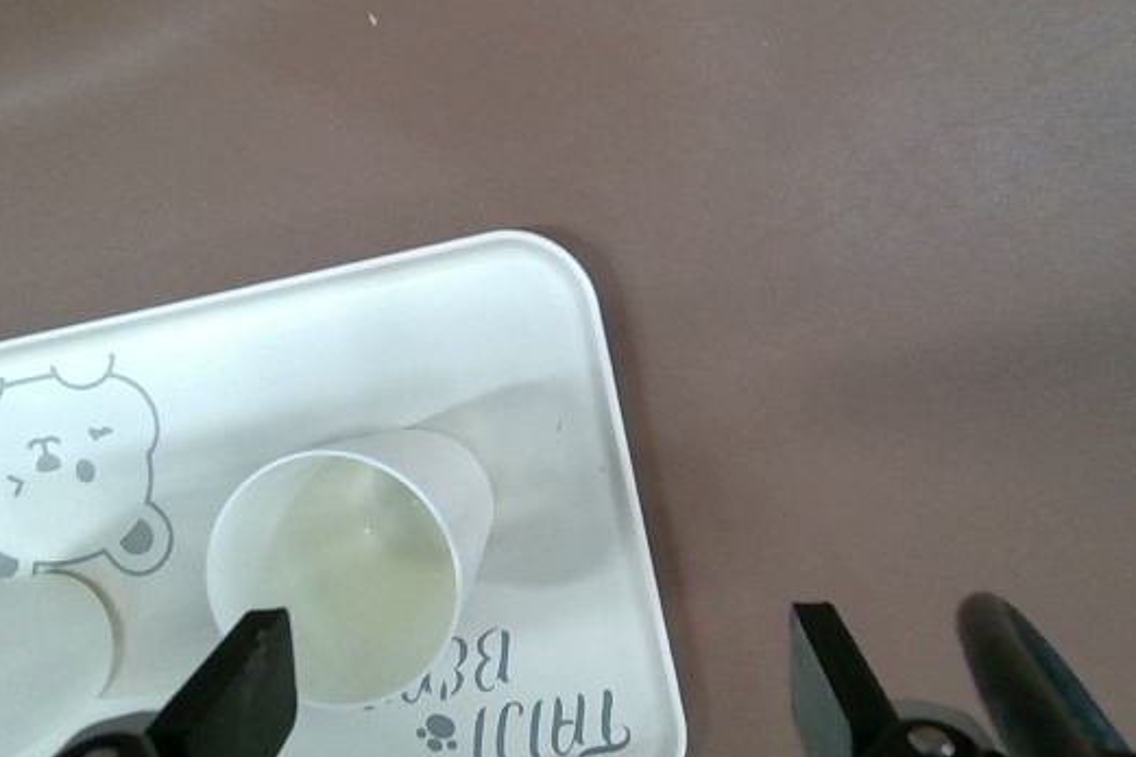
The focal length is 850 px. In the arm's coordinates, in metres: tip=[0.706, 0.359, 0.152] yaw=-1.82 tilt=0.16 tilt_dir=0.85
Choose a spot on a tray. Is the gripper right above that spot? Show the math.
Tray: at (544, 721)
Going straight down, the gripper lands at: (620, 458)
Offset right in the image ≈ -0.031 m
Offset up in the image ≈ -0.104 m
Image right, in the arm's axes = (cos(yaw), sin(yaw)) = (cos(-1.82), sin(-1.82)) = (-0.247, -0.969)
Image up, in the arm's axes = (-sin(yaw), cos(yaw)) = (0.969, -0.247)
Move = offset right × image right + offset up × image up = -0.031 × (-0.247, -0.969) + (-0.104) × (0.969, -0.247) = (-0.093, 0.056) m
New position = tip + move = (0.706, 0.359) + (-0.093, 0.056) = (0.613, 0.415) m
Distance to move = √((-0.093)² + 0.056²) = 0.109 m
Lined up (within 0.02 m)? 0.109 ≥ 0.02, so no
